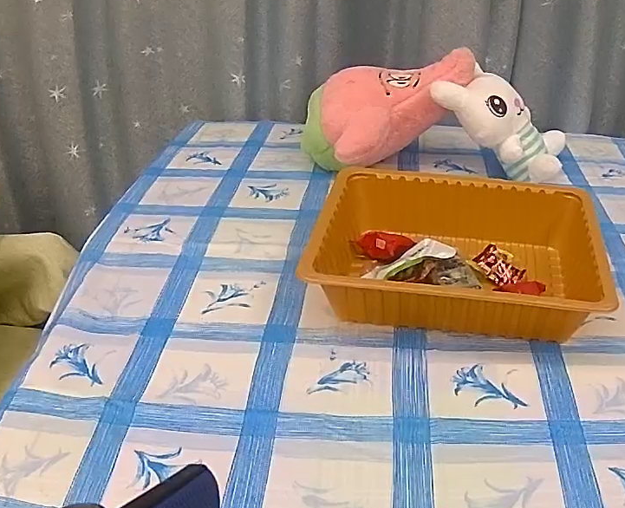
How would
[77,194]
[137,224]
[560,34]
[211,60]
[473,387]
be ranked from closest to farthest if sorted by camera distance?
1. [473,387]
2. [137,224]
3. [560,34]
4. [211,60]
5. [77,194]

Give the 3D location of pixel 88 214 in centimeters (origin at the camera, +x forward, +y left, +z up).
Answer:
(119.4, 43.2, 8.1)

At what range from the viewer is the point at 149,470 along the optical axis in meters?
0.440

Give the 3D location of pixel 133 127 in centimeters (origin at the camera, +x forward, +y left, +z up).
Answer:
(112.4, 32.7, 22.9)

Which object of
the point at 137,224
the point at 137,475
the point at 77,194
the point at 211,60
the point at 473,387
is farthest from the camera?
the point at 77,194

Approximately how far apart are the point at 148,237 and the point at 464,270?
0.353 meters

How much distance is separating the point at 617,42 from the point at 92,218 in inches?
39.16

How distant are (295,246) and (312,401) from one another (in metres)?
0.234

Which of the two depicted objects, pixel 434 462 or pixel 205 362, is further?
pixel 205 362

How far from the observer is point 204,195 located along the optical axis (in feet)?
2.659

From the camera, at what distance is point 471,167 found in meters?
0.868

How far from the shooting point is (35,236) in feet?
3.662

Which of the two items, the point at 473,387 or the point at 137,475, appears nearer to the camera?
the point at 137,475

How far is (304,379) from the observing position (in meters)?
0.519

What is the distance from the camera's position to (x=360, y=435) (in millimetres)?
465

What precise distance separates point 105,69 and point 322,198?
538 mm

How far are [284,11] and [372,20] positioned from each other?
152 mm

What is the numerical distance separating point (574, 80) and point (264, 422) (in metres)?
0.768

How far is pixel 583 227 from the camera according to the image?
0.604m

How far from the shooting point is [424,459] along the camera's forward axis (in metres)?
0.440

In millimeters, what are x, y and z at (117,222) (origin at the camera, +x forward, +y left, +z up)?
(756, 236, 41)

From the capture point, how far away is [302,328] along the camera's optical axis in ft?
1.894

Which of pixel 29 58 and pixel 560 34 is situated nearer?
pixel 560 34
